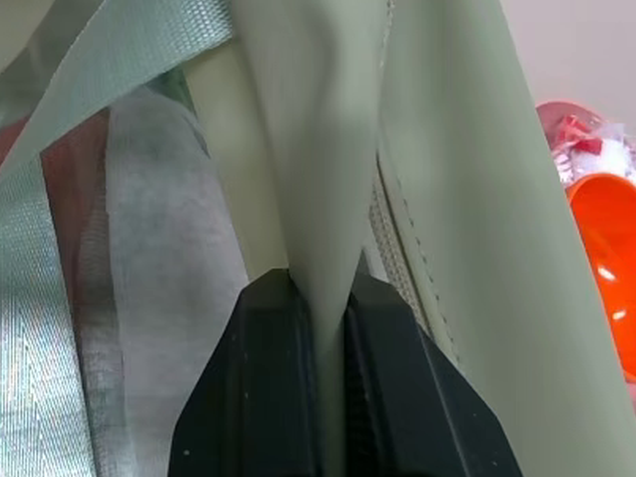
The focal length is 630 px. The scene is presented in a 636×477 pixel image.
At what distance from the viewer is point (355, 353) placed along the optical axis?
73 millimetres

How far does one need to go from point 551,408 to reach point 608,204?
278 mm

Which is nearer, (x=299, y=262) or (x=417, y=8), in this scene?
(x=299, y=262)

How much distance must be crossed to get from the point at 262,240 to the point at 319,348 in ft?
0.072

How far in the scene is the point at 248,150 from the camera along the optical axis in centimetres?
9.2

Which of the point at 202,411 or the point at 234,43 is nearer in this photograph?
the point at 202,411

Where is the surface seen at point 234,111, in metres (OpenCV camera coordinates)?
(-0.013, -0.019, 0.093)

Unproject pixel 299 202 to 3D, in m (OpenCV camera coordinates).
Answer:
(-0.003, -0.005, 0.085)

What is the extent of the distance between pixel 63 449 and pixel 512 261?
12.1 cm

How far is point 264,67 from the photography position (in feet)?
0.290

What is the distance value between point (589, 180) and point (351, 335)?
0.978 ft

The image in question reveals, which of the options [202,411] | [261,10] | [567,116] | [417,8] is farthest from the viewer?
[567,116]

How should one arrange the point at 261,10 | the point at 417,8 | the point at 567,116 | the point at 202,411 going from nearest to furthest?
1. the point at 202,411
2. the point at 261,10
3. the point at 417,8
4. the point at 567,116

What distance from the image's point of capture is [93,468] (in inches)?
6.06

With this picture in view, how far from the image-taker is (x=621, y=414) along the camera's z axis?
10.9 centimetres

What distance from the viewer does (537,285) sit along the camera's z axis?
4.14 inches

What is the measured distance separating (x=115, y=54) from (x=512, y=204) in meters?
0.070

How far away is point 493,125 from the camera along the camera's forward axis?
0.371 feet

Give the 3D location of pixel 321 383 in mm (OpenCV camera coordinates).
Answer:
(0, 18, 78)

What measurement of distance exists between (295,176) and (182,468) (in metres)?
0.040

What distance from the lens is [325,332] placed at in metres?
0.080

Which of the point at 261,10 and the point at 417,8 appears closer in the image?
the point at 261,10

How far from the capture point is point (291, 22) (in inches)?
3.42
